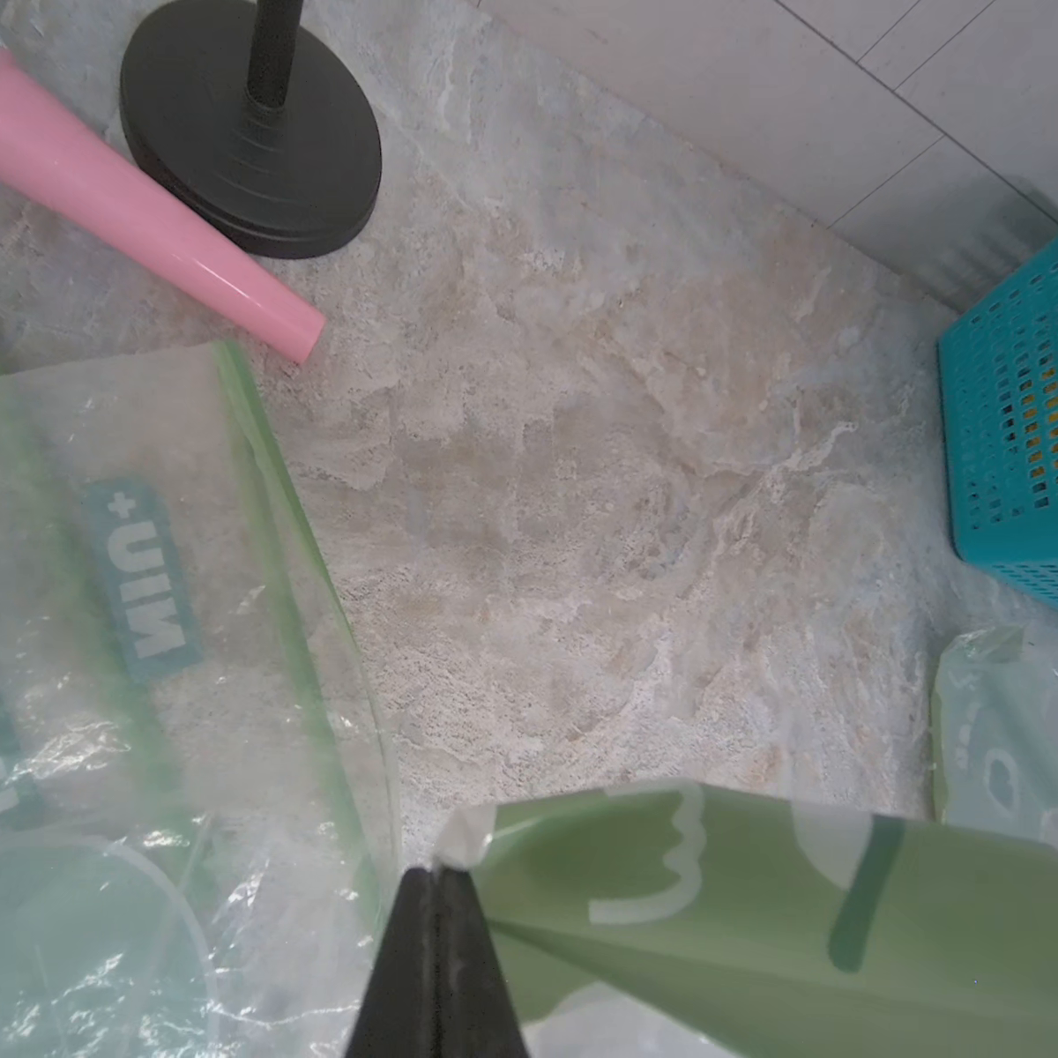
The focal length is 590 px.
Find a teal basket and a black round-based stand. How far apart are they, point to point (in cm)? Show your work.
Teal basket: pixel (1046, 509), depth ≈ 37.6 cm
Black round-based stand: pixel (247, 115), depth ≈ 25.1 cm
Gap in the image plane ≈ 49.1 cm
Depth gap = 37.6 - 25.1 = 12.5 cm
Distance = √(gap in the image plane² + depth gap²) = √(49.1² + 12.5²) = 50.7 cm
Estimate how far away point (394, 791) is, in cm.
23.4
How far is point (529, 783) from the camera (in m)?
0.26
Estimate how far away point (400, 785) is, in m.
0.24
